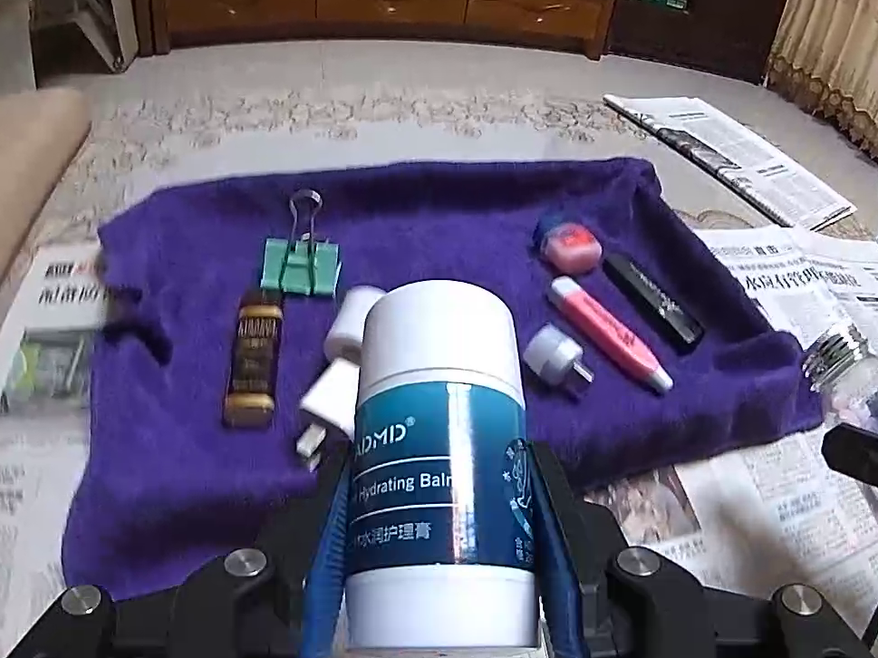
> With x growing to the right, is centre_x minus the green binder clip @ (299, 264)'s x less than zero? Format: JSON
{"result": "no"}
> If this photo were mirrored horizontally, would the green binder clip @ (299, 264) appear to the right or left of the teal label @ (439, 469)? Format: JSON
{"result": "right"}
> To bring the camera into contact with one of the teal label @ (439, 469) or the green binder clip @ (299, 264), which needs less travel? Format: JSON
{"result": "the teal label"}
